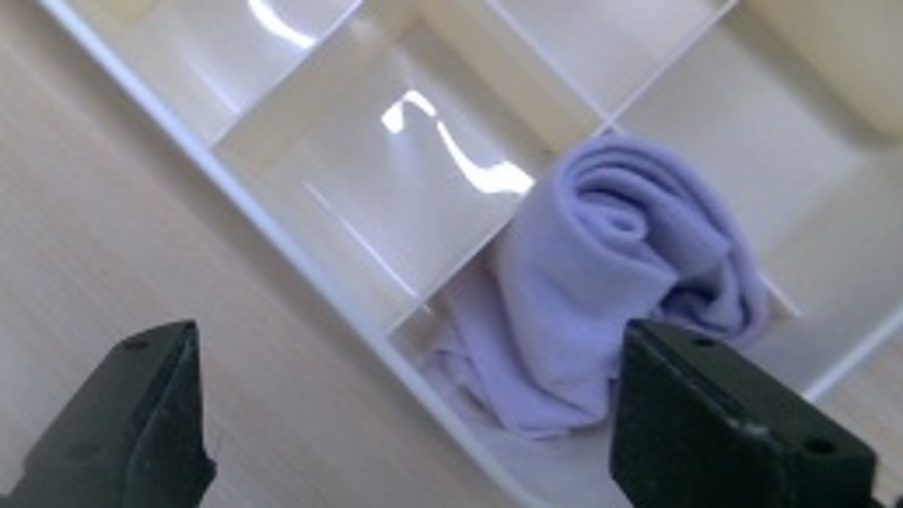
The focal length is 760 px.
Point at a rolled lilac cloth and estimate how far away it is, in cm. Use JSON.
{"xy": [624, 285], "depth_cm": 14.8}
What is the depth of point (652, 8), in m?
0.20
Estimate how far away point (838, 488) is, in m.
0.07
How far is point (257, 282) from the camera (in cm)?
21.8
